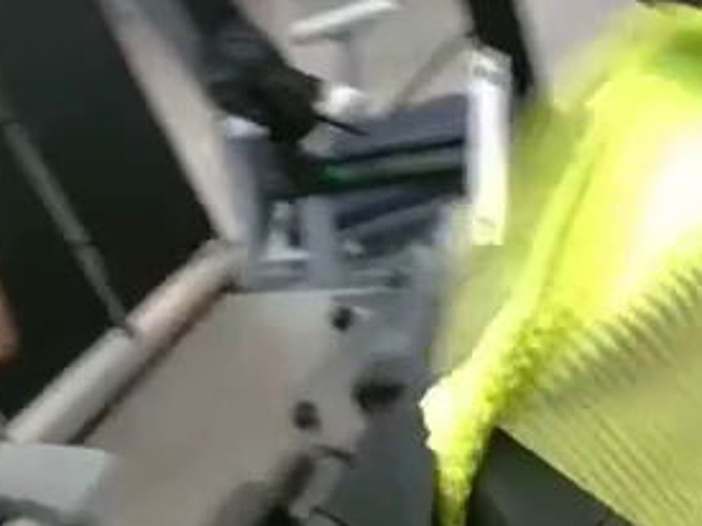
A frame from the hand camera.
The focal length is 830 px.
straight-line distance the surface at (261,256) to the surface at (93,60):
1.22 metres
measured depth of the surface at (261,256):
1.66 metres
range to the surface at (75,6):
2.49 metres
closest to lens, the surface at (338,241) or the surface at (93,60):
the surface at (338,241)
